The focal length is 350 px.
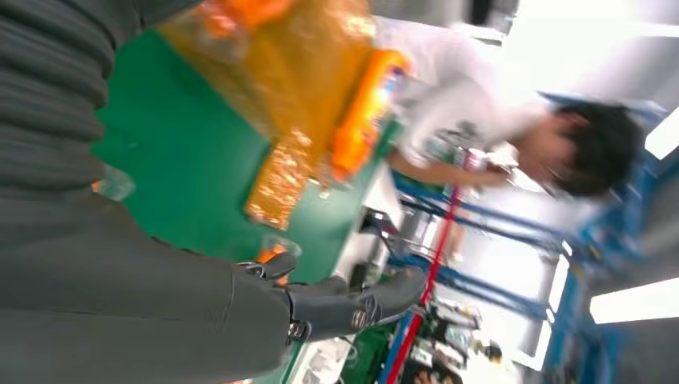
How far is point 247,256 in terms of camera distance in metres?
0.500

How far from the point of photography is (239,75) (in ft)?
1.242

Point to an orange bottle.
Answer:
(360,112)

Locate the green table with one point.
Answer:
(184, 177)

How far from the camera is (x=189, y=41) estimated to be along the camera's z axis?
0.316 m

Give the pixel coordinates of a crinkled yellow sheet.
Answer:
[297, 89]

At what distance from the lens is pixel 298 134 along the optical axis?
523 millimetres

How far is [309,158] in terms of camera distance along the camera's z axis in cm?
57.5

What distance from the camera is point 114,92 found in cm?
27.8

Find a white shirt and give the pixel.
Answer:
(457, 96)

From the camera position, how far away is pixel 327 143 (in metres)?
0.608
